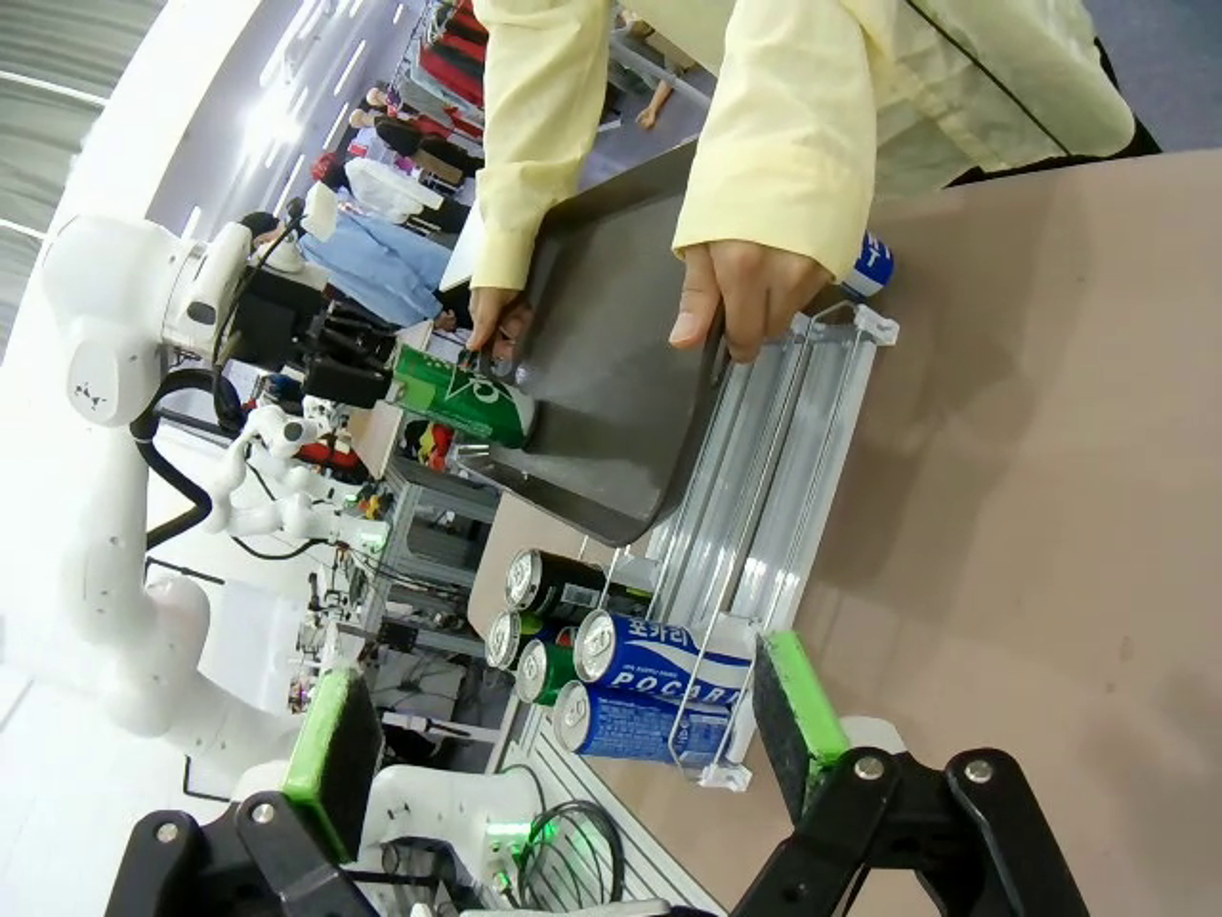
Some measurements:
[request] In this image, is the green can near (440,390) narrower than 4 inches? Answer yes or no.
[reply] yes
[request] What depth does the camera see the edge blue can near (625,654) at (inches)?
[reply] roughly 18.1 inches
